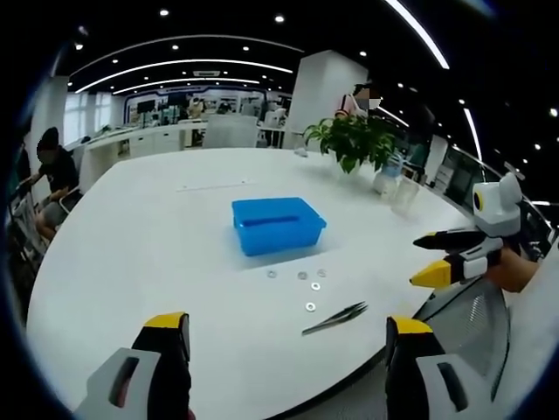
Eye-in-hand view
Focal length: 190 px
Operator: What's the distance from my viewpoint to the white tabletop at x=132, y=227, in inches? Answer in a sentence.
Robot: Looking through the camera, the white tabletop at x=132, y=227 is about 12.6 inches away.
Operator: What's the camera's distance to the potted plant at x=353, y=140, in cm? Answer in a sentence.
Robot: The camera is separated from the potted plant at x=353, y=140 by 60.6 centimeters.
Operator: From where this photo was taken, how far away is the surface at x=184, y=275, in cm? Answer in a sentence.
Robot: The surface at x=184, y=275 lies at roughly 26.4 centimeters from the camera.
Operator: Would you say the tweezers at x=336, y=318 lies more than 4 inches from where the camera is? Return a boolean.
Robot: True
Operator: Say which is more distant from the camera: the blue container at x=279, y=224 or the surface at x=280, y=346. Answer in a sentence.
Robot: Measured from the camera, the farther of the blue container at x=279, y=224 and the surface at x=280, y=346 is the blue container at x=279, y=224.
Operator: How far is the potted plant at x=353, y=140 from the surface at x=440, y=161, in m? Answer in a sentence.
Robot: The 3D distance between the potted plant at x=353, y=140 and the surface at x=440, y=161 comes to 6.672 meters.
